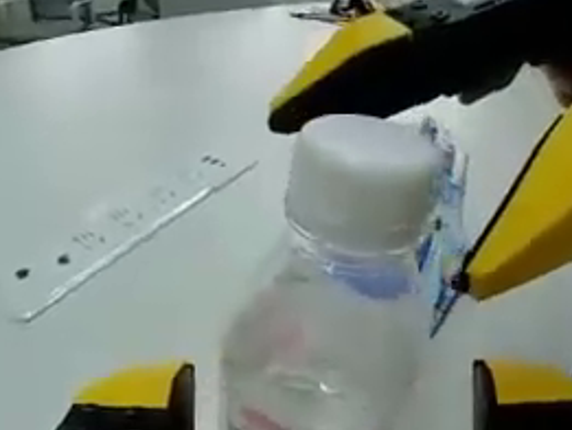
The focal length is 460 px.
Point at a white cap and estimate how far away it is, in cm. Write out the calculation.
Location: (360, 189)
Opposite edges: (292, 172), (435, 195)
Span in pixels = sqrt((435 - 292)^2 + (195 - 172)^2) = 145 px
Physical span ≈ 3.0 cm
Distance = focal length * physical span / span in pixels = 460 * 3.0 / 145 = 9.5 cm
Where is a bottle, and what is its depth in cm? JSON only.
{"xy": [323, 352], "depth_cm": 9.8}
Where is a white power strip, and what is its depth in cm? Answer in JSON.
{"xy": [123, 222], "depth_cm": 33.2}
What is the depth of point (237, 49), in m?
0.90
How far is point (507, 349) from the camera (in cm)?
28.1
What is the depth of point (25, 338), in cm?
21.0
